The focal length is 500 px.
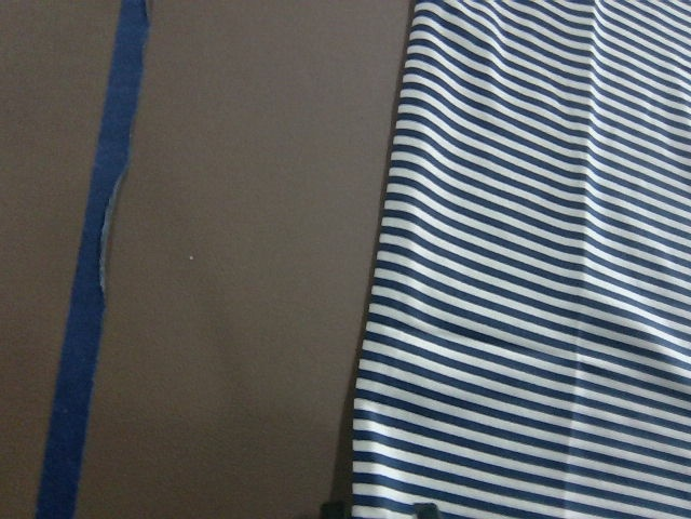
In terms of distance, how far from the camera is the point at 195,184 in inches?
6.63

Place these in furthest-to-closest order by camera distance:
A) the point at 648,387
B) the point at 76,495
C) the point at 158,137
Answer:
the point at 648,387, the point at 158,137, the point at 76,495

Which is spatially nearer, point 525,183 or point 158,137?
point 158,137

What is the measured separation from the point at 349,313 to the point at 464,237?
2.23 inches

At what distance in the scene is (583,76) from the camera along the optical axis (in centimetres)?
23.1

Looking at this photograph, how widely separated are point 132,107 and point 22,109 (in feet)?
0.11

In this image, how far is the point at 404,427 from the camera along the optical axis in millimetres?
175

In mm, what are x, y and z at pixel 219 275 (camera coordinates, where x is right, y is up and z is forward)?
(-42, -4, 166)

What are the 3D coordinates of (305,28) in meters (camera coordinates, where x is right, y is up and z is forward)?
(-0.015, 0.088, 0.189)

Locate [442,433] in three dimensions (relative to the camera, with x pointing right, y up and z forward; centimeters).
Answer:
(3.4, -6.1, 17.9)

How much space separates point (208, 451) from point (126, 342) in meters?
0.04

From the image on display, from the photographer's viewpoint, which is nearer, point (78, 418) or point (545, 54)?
point (78, 418)

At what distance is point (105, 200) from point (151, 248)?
21 mm

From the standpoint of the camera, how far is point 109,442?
14.9 centimetres

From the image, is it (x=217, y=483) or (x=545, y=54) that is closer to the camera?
(x=217, y=483)

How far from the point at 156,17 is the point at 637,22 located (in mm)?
227

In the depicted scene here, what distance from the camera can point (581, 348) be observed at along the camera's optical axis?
20.3 cm

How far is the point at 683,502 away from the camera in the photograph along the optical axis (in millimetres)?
204

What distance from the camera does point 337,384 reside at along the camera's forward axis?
0.17 metres

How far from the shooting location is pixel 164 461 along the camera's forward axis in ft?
0.50

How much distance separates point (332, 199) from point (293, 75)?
4.9 cm

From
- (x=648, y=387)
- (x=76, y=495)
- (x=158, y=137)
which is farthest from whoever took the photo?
(x=648, y=387)

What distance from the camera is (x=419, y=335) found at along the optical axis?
0.18 meters
